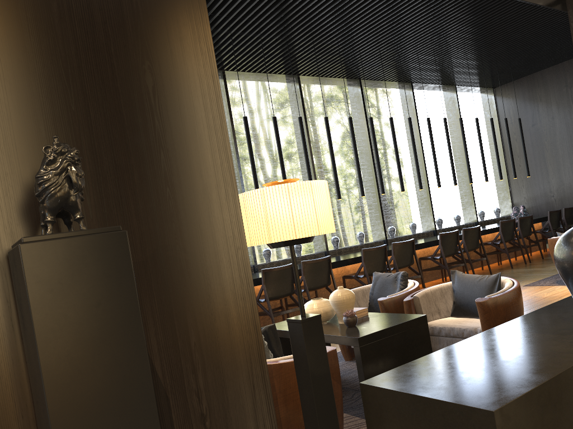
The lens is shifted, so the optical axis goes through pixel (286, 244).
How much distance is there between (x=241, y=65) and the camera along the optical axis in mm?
7760

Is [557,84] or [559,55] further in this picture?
[557,84]

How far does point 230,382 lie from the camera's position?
166 centimetres

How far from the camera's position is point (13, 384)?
4.28 ft

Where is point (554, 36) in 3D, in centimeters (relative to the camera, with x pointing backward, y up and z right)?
(-890, 374, 481)

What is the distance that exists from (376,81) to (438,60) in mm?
1248

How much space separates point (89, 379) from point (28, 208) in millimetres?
530

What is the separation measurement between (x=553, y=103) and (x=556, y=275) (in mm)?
5973

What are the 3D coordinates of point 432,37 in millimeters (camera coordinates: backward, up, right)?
(-7982, 3327, 2349)

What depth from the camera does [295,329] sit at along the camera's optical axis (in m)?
1.98

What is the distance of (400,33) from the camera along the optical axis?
299 inches

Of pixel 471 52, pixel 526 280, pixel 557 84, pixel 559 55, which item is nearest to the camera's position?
pixel 526 280

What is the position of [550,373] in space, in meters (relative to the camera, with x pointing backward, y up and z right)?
(-1.67, -0.44, 0.89)

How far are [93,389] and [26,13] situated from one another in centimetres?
106

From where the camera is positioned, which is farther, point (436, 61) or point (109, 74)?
point (436, 61)

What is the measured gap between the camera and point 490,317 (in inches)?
120

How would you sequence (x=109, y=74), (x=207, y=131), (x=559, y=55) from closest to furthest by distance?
(x=109, y=74), (x=207, y=131), (x=559, y=55)

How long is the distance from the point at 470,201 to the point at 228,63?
659 cm

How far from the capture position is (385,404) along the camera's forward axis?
1.81m

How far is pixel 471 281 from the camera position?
11.6ft

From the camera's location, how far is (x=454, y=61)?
9454mm

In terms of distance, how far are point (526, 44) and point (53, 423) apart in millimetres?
10376

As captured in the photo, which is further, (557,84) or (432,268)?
(557,84)
